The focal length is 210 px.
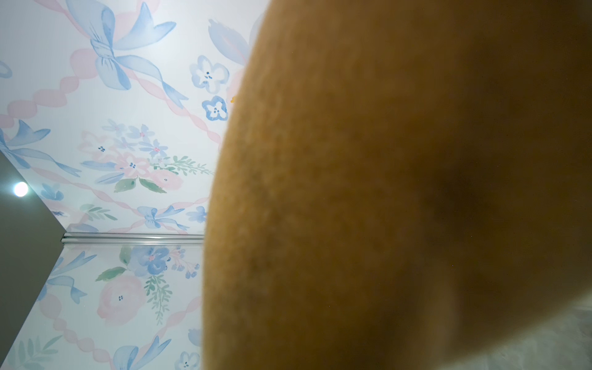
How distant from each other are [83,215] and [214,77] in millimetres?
691

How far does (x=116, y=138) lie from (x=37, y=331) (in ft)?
1.988

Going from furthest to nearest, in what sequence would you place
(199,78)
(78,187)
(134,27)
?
(78,187)
(199,78)
(134,27)

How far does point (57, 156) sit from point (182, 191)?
0.993ft

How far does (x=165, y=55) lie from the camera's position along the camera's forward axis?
15.11 inches

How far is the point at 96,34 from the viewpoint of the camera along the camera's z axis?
1.145 ft

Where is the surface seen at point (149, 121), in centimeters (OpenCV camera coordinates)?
(-31.3, -13.8, 48.6)

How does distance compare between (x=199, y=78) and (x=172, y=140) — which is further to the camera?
(x=172, y=140)

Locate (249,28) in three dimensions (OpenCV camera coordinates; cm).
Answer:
(-5.9, -25.8, 36.5)

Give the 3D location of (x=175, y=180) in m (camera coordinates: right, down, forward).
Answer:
(-0.333, -0.014, 0.641)

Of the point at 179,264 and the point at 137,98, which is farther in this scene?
the point at 179,264

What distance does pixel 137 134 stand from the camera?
1.664ft

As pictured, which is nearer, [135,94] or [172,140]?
[135,94]

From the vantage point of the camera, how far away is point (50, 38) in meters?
0.346

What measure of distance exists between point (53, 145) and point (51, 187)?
0.180 meters

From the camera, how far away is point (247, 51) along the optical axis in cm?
39.2

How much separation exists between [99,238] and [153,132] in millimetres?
573

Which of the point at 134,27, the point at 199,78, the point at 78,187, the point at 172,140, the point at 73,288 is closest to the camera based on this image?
the point at 134,27

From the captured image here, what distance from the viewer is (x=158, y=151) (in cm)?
55.3

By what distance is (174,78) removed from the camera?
41.8 cm

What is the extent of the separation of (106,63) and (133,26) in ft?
0.303

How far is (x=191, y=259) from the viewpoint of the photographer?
2.858ft

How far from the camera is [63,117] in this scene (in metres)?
0.454
